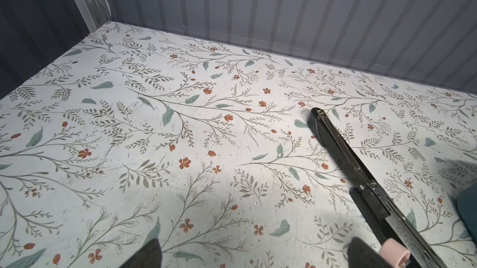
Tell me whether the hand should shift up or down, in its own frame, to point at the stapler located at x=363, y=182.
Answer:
down
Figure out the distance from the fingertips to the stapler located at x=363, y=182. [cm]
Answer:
22.1cm
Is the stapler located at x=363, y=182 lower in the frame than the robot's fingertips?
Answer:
no
